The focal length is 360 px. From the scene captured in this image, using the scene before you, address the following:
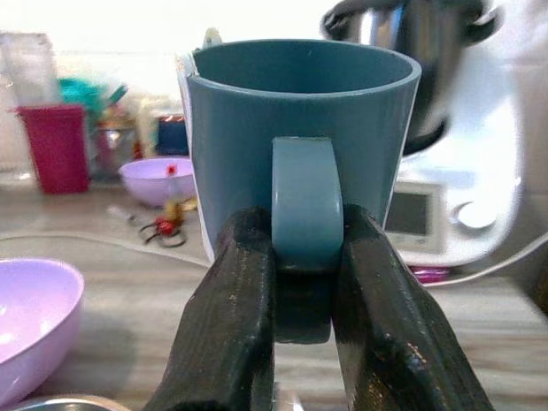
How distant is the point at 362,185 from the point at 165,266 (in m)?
0.34

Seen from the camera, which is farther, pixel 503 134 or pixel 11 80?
pixel 11 80

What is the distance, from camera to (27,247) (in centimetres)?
45.2

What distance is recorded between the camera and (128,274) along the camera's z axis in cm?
38.6

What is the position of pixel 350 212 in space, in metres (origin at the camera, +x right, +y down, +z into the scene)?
(0.018, 0.002, 0.084)

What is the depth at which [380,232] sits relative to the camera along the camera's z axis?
3.00 inches

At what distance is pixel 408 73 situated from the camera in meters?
0.12

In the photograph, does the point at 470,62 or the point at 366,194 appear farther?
the point at 470,62

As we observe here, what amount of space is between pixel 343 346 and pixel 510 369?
0.910 feet

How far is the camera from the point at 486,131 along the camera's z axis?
0.43 meters

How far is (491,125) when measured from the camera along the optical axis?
43.7 cm

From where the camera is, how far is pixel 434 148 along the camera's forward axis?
0.44m

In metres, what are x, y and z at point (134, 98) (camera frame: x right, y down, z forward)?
(-0.279, -0.214, 0.710)

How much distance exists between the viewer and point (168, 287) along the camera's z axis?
36.4 centimetres

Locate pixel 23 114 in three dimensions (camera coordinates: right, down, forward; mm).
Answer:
(-428, -156, 608)

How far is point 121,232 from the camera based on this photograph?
0.49 m

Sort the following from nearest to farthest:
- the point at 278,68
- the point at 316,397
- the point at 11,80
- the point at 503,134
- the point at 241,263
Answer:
the point at 241,263 → the point at 278,68 → the point at 316,397 → the point at 503,134 → the point at 11,80

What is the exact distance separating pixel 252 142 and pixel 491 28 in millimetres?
450

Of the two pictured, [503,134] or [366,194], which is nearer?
[366,194]

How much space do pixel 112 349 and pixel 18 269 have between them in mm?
102

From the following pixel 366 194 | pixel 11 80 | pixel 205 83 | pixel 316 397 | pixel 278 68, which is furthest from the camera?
pixel 11 80

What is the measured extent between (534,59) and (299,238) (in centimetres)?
72.1
